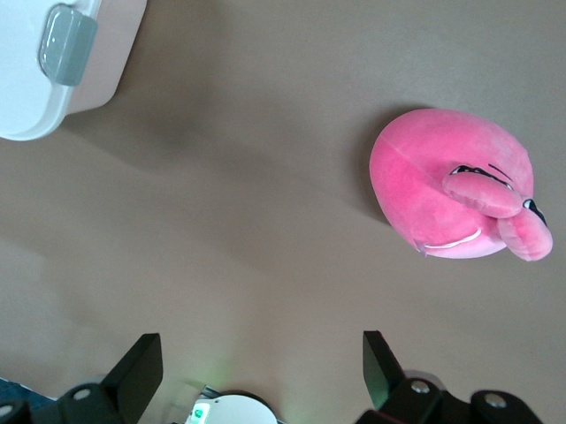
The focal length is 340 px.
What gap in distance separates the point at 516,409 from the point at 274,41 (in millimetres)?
429

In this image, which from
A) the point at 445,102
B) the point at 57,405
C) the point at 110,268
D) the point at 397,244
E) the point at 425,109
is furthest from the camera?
the point at 110,268

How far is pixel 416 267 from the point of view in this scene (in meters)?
0.51

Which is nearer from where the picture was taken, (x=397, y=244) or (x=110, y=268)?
(x=397, y=244)

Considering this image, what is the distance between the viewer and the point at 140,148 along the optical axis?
488 mm

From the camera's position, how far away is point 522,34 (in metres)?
0.39

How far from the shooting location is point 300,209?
494 mm

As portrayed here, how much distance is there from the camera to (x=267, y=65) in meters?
0.43

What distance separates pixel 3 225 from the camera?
1.845 feet

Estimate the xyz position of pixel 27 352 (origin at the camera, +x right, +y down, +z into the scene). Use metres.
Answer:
(-0.503, 0.273, 0.662)

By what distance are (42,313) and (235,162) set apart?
476 millimetres

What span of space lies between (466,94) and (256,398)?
60.6cm

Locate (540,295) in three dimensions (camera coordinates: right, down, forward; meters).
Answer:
(0.377, 0.121, 0.500)

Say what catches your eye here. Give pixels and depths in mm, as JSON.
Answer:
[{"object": "toy", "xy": [451, 195], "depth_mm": 301}]

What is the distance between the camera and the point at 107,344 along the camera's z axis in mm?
630

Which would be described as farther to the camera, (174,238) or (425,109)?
(174,238)

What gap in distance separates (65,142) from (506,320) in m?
0.71

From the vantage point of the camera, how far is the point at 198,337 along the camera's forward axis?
0.60m
